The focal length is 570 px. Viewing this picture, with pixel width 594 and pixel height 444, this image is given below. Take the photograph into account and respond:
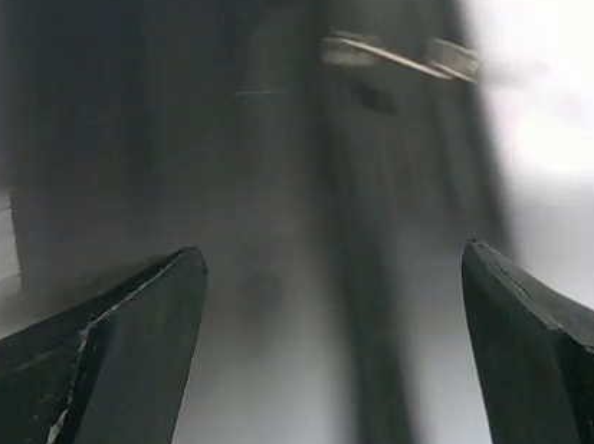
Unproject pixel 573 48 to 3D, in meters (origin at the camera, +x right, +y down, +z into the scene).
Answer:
(0.128, -0.080, 0.247)

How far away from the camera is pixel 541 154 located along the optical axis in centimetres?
26.4

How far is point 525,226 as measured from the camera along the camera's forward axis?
27.5 cm

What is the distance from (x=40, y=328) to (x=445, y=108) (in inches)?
8.05

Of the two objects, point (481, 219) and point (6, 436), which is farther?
point (481, 219)

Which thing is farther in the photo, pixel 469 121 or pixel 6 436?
pixel 469 121

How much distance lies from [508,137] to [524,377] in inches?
8.22

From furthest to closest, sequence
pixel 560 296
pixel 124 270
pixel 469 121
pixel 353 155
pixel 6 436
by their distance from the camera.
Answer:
pixel 469 121 → pixel 353 155 → pixel 124 270 → pixel 560 296 → pixel 6 436

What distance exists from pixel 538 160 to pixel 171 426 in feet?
0.70

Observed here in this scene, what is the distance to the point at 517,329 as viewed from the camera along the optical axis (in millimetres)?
97

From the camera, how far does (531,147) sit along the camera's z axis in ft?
0.88

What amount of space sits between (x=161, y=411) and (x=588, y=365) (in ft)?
0.27

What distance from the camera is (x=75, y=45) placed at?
15.6cm

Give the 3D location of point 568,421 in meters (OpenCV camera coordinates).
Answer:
(0.036, 0.027, 0.074)

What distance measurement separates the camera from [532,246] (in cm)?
27.3

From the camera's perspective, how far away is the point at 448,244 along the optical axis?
9.24 inches

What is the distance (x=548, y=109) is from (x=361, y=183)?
0.385 ft

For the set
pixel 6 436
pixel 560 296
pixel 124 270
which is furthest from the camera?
pixel 124 270

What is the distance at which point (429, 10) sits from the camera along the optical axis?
0.26 metres

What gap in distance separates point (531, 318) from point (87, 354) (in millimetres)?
68

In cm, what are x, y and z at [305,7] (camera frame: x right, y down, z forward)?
(0.3, -7.9, 20.4)

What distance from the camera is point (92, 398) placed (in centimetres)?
8.8

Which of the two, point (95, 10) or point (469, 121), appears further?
point (469, 121)
